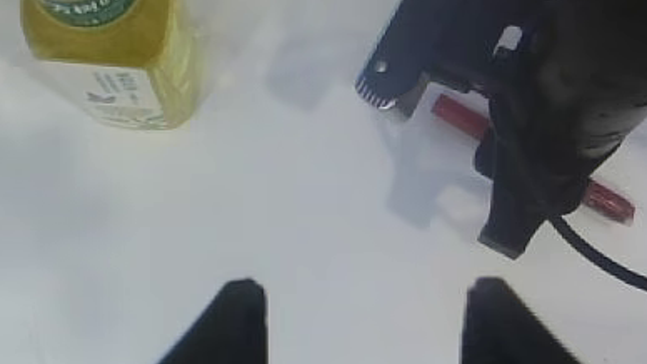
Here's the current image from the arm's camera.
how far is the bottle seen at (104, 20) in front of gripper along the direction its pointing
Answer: roughly 0.211 m
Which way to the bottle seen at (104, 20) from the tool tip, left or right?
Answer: left
